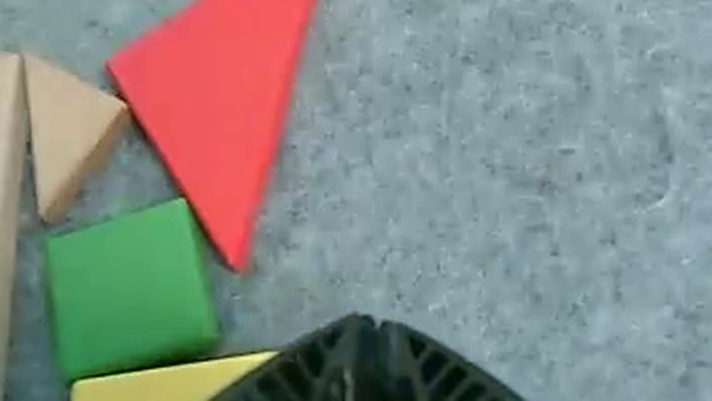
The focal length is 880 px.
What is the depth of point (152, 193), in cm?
22.2
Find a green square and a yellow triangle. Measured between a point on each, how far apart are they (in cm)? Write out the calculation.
Green square: at (128, 289), depth ~ 20.3 cm
Yellow triangle: at (77, 118), depth ~ 22.3 cm
Difference across the image ~ 4.5 cm
Depth difference = 22.3 - 20.3 = 2.0 cm
Straight-line distance = sqrt(difference across the image**2 + depth difference**2) = sqrt(4.5**2 + 2.0**2) = 4.9 cm
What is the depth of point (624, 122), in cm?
21.6
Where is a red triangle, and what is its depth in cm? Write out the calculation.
Pixel: (203, 83)
Edge pixels: (115, 56), (288, 101)
Apparent span = sqrt((288 - 115)**2 + (101 - 56)**2) = 179 px
Real span ~ 4.7 cm
Distance from the camera = focal length * real span / apparent span = 880 * 4.7 / 179 = 23.1 cm
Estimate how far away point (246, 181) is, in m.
0.212
